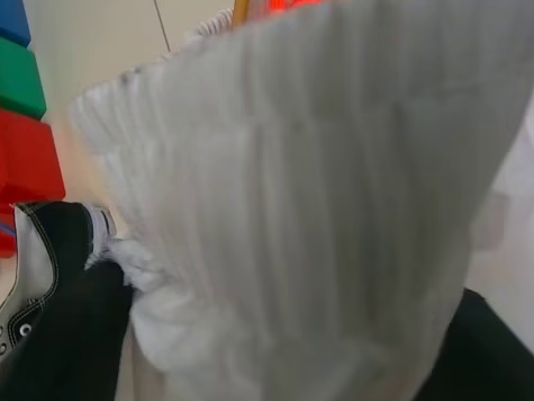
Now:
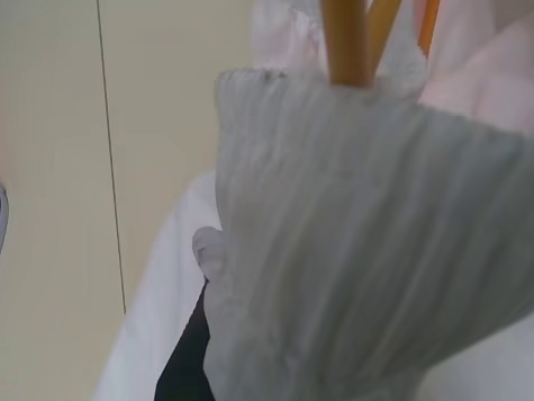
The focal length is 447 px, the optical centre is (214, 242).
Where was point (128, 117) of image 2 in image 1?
hidden
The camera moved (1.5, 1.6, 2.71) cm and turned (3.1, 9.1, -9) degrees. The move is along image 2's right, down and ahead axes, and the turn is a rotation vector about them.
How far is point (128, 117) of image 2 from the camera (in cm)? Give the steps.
In image 1: hidden, so can't triangulate
Depth ≈ 28.4 cm
